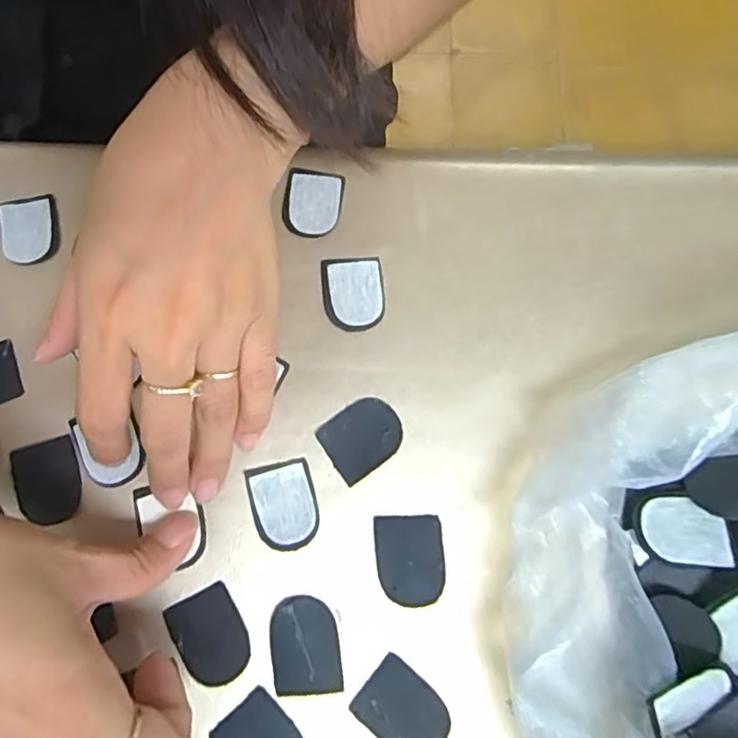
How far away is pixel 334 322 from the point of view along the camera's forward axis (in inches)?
10.76

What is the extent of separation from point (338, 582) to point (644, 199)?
0.743ft

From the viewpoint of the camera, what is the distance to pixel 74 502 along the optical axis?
0.824ft

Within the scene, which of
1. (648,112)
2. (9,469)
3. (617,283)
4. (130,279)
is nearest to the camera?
(130,279)

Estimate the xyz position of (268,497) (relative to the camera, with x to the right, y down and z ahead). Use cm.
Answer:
(-4.4, 5.3, 25.9)

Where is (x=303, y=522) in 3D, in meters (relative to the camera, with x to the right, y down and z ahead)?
(-0.029, 0.062, 0.259)

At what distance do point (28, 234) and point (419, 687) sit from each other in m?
0.258

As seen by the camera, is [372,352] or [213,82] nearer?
[213,82]

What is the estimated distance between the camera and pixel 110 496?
0.254 m

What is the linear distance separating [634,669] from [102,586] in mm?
191

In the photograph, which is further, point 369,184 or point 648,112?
point 648,112

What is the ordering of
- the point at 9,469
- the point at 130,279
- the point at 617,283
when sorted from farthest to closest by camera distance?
the point at 617,283 > the point at 9,469 > the point at 130,279

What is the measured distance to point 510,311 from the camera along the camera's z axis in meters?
0.283

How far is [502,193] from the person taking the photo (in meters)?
0.293

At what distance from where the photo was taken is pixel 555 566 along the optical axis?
0.795ft

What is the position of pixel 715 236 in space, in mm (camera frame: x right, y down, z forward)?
(161, -64, 297)

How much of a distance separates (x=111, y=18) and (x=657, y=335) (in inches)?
13.47

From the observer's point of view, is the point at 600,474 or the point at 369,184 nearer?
the point at 600,474

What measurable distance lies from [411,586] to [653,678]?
0.087 meters

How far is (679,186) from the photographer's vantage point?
301mm

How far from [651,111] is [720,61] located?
0.150 m

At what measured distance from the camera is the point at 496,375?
0.912 feet

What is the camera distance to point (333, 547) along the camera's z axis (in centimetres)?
26.2
